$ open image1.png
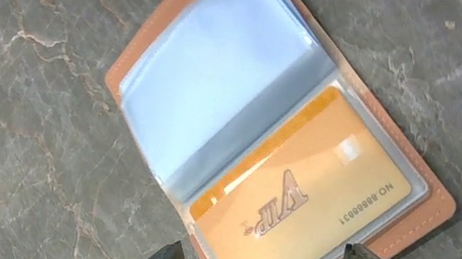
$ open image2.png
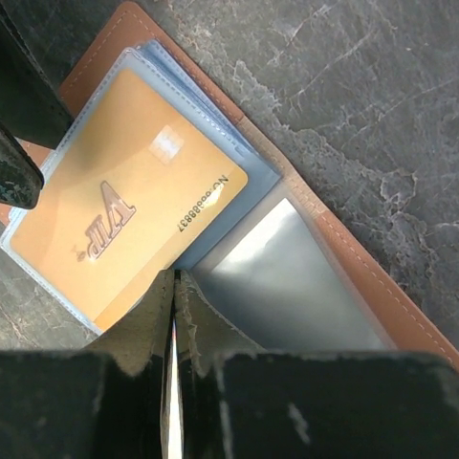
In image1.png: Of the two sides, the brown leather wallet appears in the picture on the right.
